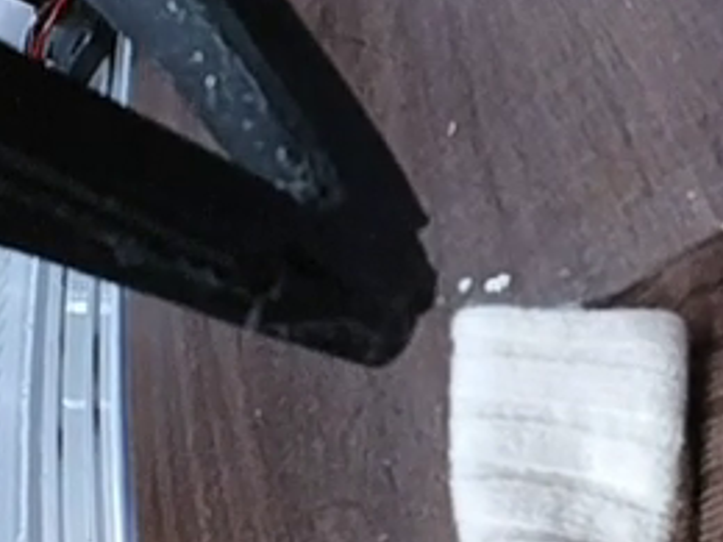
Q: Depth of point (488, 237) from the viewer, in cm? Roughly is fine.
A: Roughly 14 cm.
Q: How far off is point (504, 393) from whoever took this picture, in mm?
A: Maybe 103 mm.
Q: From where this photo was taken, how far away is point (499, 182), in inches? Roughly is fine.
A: It's roughly 5 in from the lens.
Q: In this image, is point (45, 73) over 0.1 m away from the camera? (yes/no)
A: no
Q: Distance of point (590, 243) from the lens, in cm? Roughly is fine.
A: The camera is 12 cm from point (590, 243).
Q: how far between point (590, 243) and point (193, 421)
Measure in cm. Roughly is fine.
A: Best guess: 11 cm.
